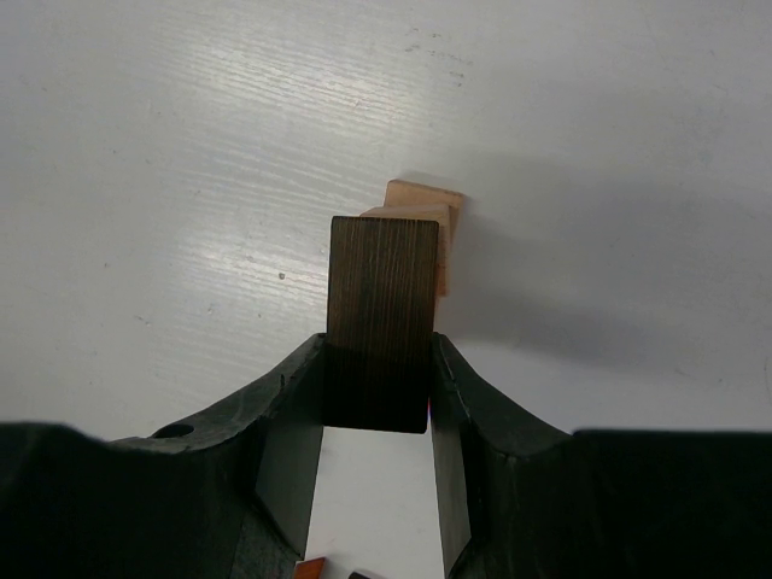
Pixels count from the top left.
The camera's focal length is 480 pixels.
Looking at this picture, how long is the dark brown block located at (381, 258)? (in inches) 2.3 in.
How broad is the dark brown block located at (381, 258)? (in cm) Around 2.9 cm across.
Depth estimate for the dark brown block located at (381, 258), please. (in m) The dark brown block located at (381, 258) sits about 0.130 m away.
